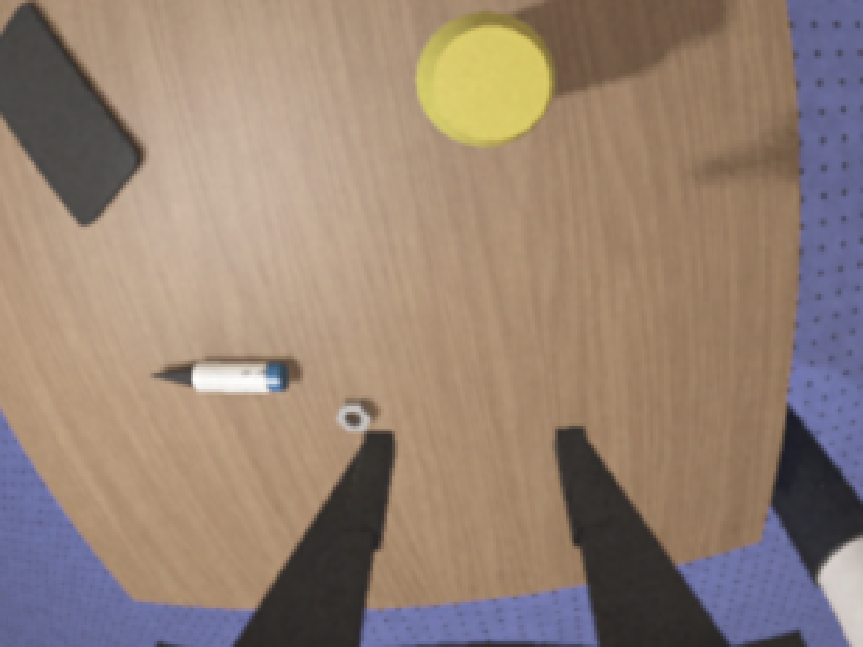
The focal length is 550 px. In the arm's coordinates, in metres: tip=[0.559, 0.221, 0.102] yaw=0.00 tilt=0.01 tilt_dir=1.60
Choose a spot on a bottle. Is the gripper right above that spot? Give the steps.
Bottle: at (486, 79)
Going straight down, the gripper lands at: (470, 223)
Gap right in the picture ≈ 0.005 m
Gap up in the picture ≈ 0.081 m
Picture right, in the arm's axes = (cos(yaw), sin(yaw)) = (cos(0.00), sin(0.00)) = (1.000, 0.000)
Picture up, in the arm's axes = (-sin(yaw), cos(yaw)) = (0.000, 1.000)
Move = gap right * picture right + gap up * picture up = 0.005 * (1.000, 0.000) + 0.081 * (0.000, 1.000) = (0.005, 0.081) m
Target = tip + move = (0.559, 0.221) + (0.005, 0.081) = (0.564, 0.302) m
Length of the move = sqrt(0.005^2 + 0.081^2) = 0.081 m
Lined up (within 0.02 m)? 0.081 >= 0.02, so no
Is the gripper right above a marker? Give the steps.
Marker: at (231, 376)
Going straight down, the gripper lands at: (470, 223)
Gap right in the picture ≈ -0.150 m
Gap up in the picture ≈ -0.087 m
Picture right, in the arm's axes = (cos(yaw), sin(yaw)) = (cos(0.00), sin(0.00)) = (1.000, 0.000)
Picture up, in the arm's axes = (-sin(yaw), cos(yaw)) = (0.000, 1.000)
Move = gap right * picture right + gap up * picture up = -0.150 * (1.000, 0.000) + (-0.087) * (0.000, 1.000) = (-0.150, -0.087) m
Target = tip + move = (0.559, 0.221) + (-0.150, -0.087) = (0.409, 0.134) m
Length of the move = sqrt((-0.150)^2 + (-0.087)^2) = 0.173 m
Lined up (within 0.02 m)? 0.173 >= 0.02, so no
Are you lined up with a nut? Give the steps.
Nut: at (354, 407)
Going straight down, the gripper lands at: (470, 223)
Gap right in the picture ≈ -0.075 m
Gap up in the picture ≈ -0.113 m
Picture right, in the arm's axes = (cos(yaw), sin(yaw)) = (cos(0.00), sin(0.00)) = (1.000, 0.000)
Picture up, in the arm's axes = (-sin(yaw), cos(yaw)) = (0.000, 1.000)
Move = gap right * picture right + gap up * picture up = -0.075 * (1.000, 0.000) + (-0.113) * (0.000, 1.000) = (-0.075, -0.113) m
Target = tip + move = (0.559, 0.221) + (-0.075, -0.113) = (0.484, 0.108) m
Length of the move = sqrt((-0.075)^2 + (-0.113)^2) = 0.136 m
Lined up (within 0.02 m)? 0.136 >= 0.02, so no
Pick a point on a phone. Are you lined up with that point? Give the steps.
Phone: at (57, 116)
Going straight down, the gripper lands at: (470, 223)
Gap right in the picture ≈ -0.250 m
Gap up in the picture ≈ 0.085 m
Picture right, in the arm's axes = (cos(yaw), sin(yaw)) = (cos(0.00), sin(0.00)) = (1.000, 0.000)
Picture up, in the arm's axes = (-sin(yaw), cos(yaw)) = (0.000, 1.000)
Move = gap right * picture right + gap up * picture up = -0.250 * (1.000, 0.000) + 0.085 * (0.000, 1.000) = (-0.250, 0.085) m
Target = tip + move = (0.559, 0.221) + (-0.250, 0.085) = (0.309, 0.306) m
Length of the move = sqrt((-0.250)^2 + 0.085^2) = 0.264 m
Lined up (within 0.02 m)? 0.264 >= 0.02, so no
